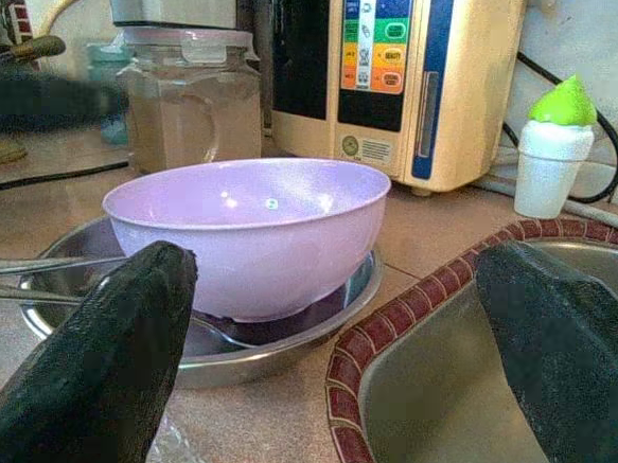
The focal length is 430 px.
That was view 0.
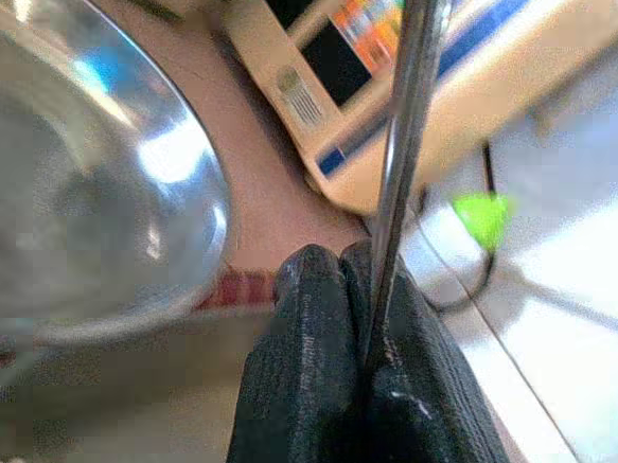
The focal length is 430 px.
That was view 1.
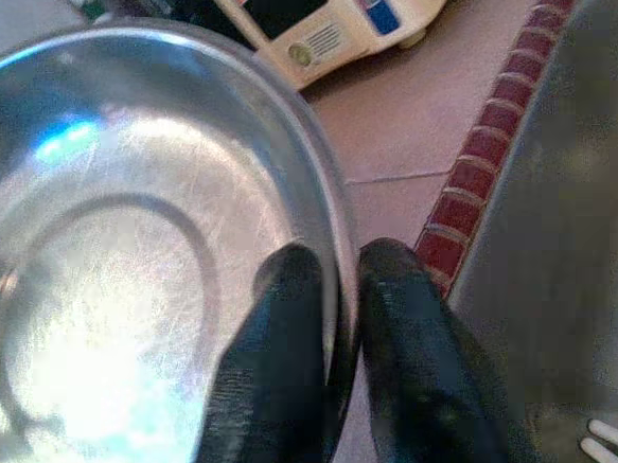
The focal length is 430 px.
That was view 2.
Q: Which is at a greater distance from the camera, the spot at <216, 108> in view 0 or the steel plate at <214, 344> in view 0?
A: spot at <216, 108> in view 0
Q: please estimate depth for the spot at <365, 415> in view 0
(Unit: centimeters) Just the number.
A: 19.5
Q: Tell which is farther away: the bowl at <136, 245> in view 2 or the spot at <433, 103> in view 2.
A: spot at <433, 103> in view 2
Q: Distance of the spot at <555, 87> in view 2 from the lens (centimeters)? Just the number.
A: 21.5
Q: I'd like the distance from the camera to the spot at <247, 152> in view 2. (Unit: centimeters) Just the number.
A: 13.0
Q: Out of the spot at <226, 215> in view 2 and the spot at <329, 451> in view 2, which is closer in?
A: spot at <329, 451> in view 2
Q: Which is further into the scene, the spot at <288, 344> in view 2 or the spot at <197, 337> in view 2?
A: spot at <197, 337> in view 2
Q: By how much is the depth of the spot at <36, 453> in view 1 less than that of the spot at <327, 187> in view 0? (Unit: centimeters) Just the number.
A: 13.5
